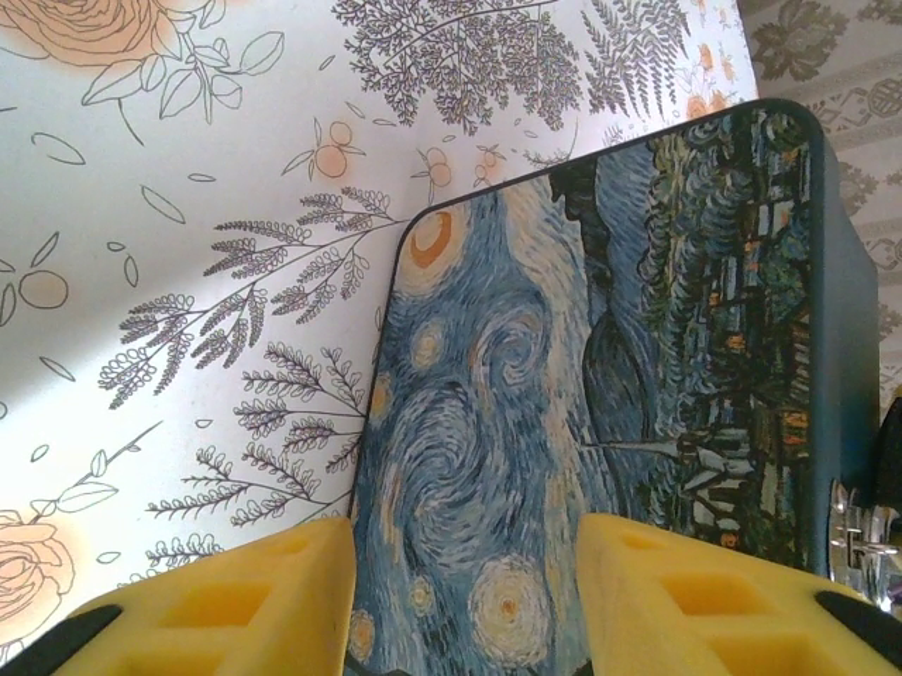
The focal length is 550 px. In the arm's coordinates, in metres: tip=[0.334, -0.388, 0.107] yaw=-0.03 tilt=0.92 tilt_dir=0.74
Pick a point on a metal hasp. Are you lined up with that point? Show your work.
Metal hasp: at (863, 556)
Where the gripper would land if lowered straight down: (258, 490)
Gap right in the image ≈ 0.074 m
Gap up in the image ≈ -0.009 m
Image right, in the arm's axes = (cos(yaw), sin(yaw)) = (cos(-0.03), sin(-0.03)) = (1.000, -0.030)
Image up, in the arm's axes = (-sin(yaw), cos(yaw)) = (0.030, 1.000)
Move = gap right · image right + gap up · image up = 0.074 · (1.000, -0.030) + (-0.009) · (0.030, 1.000) = (0.074, -0.011) m
New position = tip + move = (0.334, -0.388) + (0.074, -0.011) = (0.408, -0.399) m
Length of the move = √(0.074² + (-0.011)²) = 0.075 m
Lined up (within 0.02 m)? 0.075 ≥ 0.02, so no
